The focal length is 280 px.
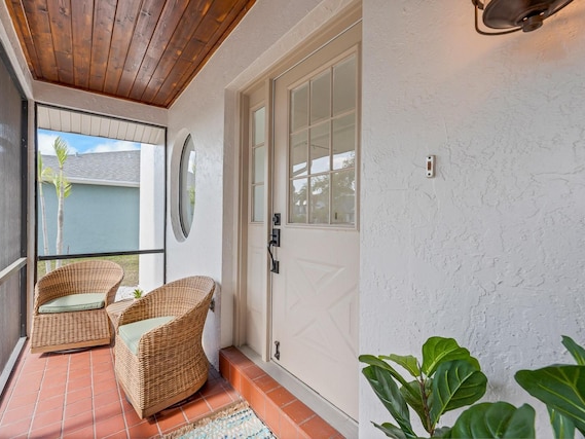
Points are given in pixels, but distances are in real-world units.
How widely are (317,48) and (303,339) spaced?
1817 millimetres

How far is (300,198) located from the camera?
73.8 inches

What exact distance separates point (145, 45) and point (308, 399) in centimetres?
292

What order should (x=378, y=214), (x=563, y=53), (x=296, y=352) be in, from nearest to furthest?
(x=563, y=53), (x=378, y=214), (x=296, y=352)

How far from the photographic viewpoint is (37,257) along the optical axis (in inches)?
117

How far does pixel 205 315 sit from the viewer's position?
2033 millimetres

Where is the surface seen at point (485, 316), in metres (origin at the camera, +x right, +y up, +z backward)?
(0.59, -0.29, -0.87)

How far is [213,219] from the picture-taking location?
97.3 inches

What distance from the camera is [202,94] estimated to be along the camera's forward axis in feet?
8.89

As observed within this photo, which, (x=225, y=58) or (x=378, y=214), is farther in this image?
(x=225, y=58)

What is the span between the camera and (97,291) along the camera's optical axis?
3.00 meters

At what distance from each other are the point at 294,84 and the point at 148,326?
1973 mm

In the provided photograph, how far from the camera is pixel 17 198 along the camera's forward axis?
2631 millimetres

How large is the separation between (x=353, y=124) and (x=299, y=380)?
5.30 ft

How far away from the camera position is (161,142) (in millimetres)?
3765

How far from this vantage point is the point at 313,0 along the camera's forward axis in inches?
57.8

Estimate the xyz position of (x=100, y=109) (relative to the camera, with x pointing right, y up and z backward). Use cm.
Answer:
(-223, 127, -325)

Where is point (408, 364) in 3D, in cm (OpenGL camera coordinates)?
(33, -42, -82)

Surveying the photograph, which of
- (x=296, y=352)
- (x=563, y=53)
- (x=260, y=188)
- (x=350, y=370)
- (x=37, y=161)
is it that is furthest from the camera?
(x=37, y=161)

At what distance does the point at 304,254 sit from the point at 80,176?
3403 millimetres

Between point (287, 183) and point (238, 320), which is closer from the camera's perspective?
point (287, 183)

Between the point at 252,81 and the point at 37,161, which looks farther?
the point at 37,161

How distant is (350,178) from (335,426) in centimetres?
129
